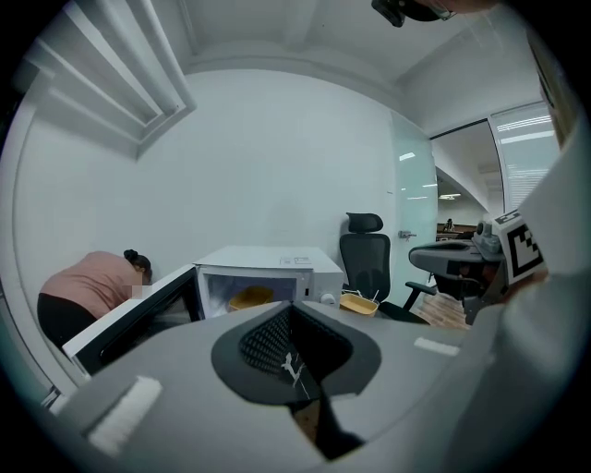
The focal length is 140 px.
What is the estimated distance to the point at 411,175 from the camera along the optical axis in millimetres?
1217

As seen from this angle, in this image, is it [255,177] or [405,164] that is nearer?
[255,177]

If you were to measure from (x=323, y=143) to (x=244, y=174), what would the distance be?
0.67m

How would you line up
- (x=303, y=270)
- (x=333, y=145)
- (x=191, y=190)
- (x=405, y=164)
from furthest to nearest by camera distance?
(x=405, y=164), (x=333, y=145), (x=191, y=190), (x=303, y=270)

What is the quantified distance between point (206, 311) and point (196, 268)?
6.02 inches

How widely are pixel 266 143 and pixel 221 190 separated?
46.8 centimetres

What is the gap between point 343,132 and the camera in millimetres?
1018

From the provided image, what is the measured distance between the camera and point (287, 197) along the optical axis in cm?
97.6

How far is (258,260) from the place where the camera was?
1.406ft

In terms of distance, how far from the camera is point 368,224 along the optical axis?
1012mm

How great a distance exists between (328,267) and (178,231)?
1.02 m

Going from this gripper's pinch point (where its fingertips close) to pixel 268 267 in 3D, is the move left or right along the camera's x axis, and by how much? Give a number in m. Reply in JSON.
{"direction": "left", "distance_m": 0.080}

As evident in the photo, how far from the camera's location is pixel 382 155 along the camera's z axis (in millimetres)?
1134

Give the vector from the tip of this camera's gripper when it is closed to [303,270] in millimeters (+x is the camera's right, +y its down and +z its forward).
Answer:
(14, 41, 254)

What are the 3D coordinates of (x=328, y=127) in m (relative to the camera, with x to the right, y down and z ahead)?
(0.280, -0.909, 0.984)

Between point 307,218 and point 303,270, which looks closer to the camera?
point 303,270

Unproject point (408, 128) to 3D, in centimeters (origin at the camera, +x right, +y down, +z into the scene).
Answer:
(141.8, -132.8, 119.2)

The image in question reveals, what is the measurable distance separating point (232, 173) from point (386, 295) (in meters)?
1.49

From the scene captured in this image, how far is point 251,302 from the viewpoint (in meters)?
0.48

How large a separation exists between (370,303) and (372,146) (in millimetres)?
1349

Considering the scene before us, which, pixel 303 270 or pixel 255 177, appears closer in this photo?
pixel 303 270

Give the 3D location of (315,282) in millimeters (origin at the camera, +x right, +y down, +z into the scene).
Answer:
(52, 120, 340)

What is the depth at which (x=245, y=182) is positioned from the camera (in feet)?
2.94

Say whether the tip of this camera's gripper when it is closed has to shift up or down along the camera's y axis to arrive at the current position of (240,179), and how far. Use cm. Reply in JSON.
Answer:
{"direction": "up", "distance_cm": 43.5}

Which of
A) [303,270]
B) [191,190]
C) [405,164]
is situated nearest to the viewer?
[303,270]

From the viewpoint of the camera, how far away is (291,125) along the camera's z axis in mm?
917

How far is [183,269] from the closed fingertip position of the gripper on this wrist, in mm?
365
